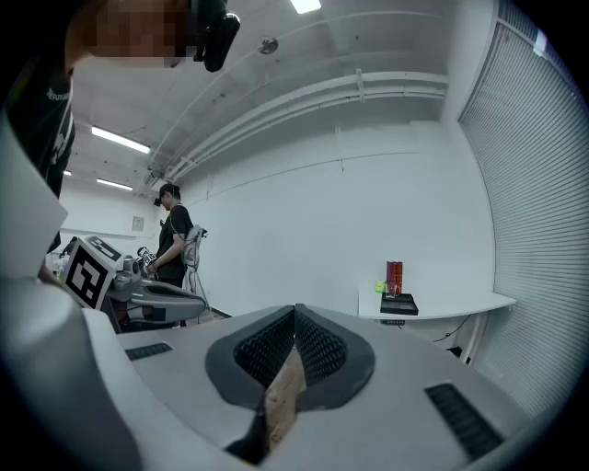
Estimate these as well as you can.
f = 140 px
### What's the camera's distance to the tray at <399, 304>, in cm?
69.9 cm

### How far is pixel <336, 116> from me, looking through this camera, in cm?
146.7 cm

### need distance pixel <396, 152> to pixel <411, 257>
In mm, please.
1088 mm

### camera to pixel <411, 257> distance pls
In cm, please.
104.2 cm

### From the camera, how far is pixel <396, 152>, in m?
1.149 m

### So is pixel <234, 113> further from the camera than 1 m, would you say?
yes

